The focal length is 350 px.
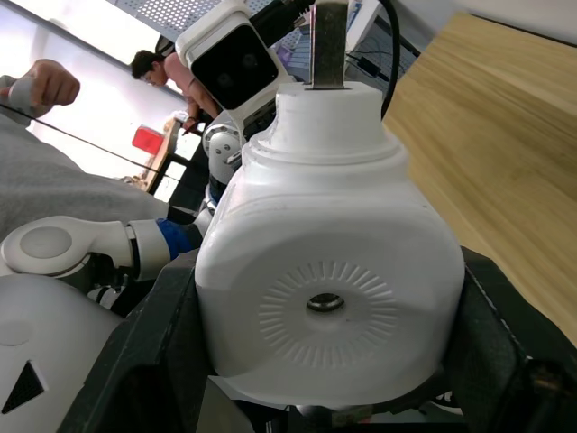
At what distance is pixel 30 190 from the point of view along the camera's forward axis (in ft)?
1.732

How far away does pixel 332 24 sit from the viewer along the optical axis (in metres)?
0.070

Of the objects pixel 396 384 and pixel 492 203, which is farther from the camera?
pixel 492 203

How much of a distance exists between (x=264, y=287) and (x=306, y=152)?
29 mm

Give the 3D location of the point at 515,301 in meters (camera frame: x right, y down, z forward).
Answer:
(0.041, 0.016, 0.064)

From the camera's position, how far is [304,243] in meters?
0.067

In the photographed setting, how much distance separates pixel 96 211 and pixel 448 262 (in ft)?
2.133

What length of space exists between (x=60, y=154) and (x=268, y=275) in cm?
73.7

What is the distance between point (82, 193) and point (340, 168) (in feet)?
2.139

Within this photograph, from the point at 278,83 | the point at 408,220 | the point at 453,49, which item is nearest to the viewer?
the point at 408,220

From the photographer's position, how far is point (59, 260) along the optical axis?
1.000ft

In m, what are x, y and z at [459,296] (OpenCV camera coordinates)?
(0.036, 0.017, 0.074)

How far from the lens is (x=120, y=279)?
353 mm

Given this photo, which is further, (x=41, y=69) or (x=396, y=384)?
(x=41, y=69)

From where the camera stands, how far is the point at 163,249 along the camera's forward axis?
365 mm

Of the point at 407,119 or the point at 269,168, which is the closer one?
the point at 269,168

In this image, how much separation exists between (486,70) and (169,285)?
51.6cm

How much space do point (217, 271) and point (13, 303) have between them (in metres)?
0.248

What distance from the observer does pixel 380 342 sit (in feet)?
0.259

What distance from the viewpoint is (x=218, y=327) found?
7.6 cm

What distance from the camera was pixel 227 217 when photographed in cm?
6.9

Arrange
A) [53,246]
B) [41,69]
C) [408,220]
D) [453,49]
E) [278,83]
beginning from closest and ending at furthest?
[408,220], [278,83], [53,246], [453,49], [41,69]

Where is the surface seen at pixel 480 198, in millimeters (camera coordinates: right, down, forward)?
(212, -19, 392)
